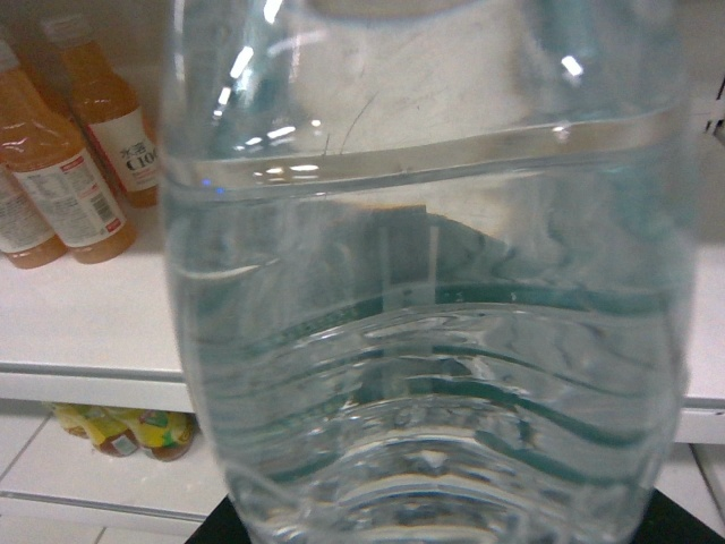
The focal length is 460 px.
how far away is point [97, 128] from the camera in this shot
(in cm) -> 46.4 cm
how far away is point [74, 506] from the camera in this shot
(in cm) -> 58.1 cm
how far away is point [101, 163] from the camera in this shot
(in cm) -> 46.8 cm
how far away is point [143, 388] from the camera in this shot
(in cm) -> 34.2 cm
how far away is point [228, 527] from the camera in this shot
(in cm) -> 6.1 cm
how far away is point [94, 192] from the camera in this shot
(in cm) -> 42.8 cm
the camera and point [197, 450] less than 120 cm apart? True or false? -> true
